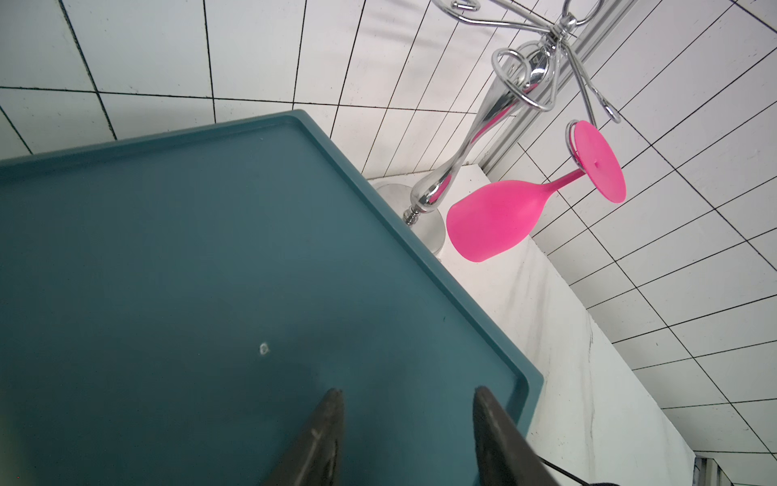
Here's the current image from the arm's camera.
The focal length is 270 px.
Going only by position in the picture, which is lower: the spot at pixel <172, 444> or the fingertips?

the spot at pixel <172, 444>

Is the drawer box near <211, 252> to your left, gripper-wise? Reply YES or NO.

YES

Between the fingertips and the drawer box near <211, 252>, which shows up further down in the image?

the fingertips

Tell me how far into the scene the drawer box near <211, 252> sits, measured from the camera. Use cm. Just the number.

11.2

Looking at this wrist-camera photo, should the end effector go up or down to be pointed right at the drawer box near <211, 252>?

up

